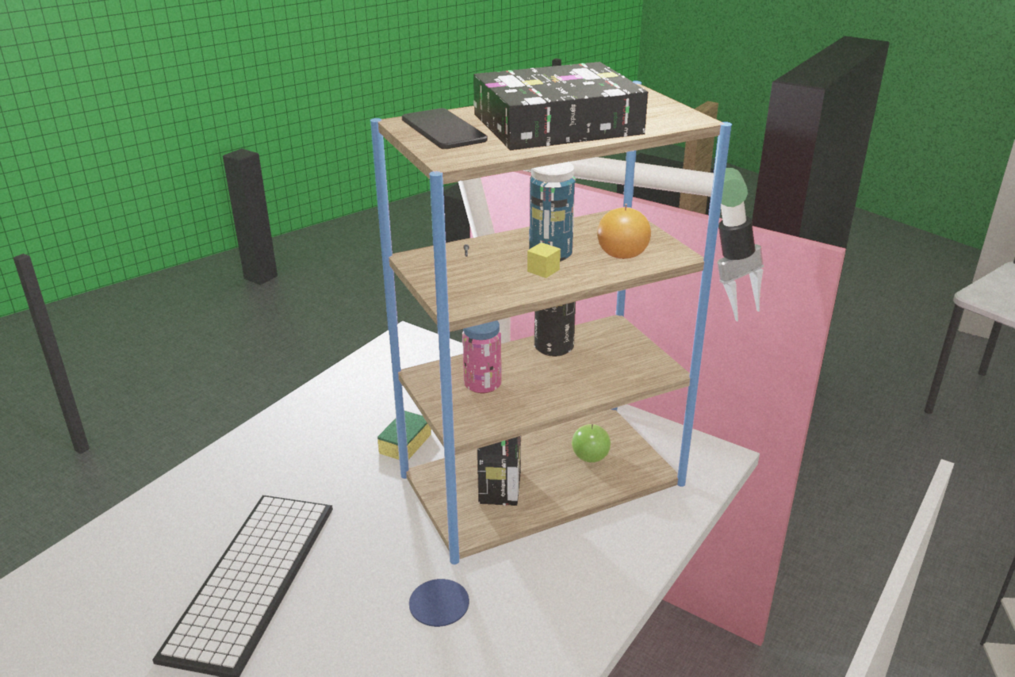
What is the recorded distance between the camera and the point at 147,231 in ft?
13.21

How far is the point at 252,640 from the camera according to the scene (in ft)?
4.29

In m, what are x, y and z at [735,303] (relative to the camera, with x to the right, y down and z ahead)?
(0.449, -0.070, 1.780)

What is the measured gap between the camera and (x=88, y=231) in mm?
3862

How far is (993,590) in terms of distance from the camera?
2469 mm

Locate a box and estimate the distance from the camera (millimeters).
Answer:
(559, 105), 1174 millimeters

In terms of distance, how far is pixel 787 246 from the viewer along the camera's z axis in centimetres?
179.0

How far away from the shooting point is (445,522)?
1513mm

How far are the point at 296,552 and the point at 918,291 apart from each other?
10.873 ft

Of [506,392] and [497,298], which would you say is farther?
[506,392]

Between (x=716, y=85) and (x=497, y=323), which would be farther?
(x=716, y=85)

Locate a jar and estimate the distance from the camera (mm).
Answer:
(482,357), 1417 mm

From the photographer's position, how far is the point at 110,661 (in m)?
1.29

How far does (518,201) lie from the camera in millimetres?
2132

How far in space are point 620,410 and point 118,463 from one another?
190.1 centimetres

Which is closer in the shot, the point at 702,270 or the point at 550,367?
the point at 702,270

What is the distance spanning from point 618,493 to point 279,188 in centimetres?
322.5

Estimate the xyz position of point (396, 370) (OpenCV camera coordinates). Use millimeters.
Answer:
(-185, 54, 1512)

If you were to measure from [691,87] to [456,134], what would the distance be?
14.510 feet
